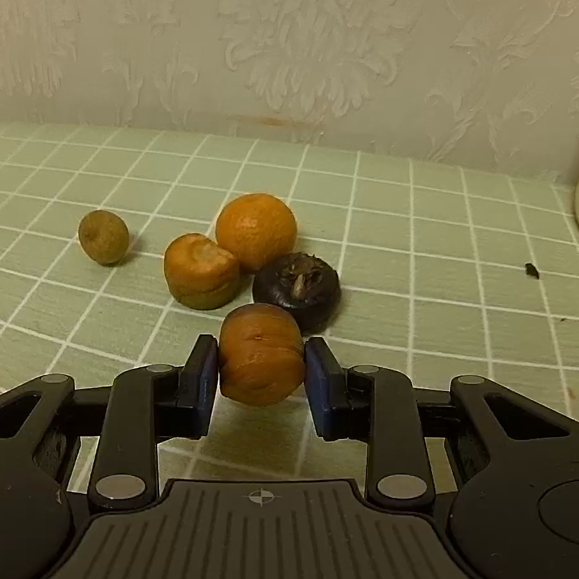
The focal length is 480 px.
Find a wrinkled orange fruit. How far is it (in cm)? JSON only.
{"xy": [260, 362], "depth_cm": 12.8}
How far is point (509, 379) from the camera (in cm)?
18.5
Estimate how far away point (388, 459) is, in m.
0.065
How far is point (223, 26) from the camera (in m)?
0.338
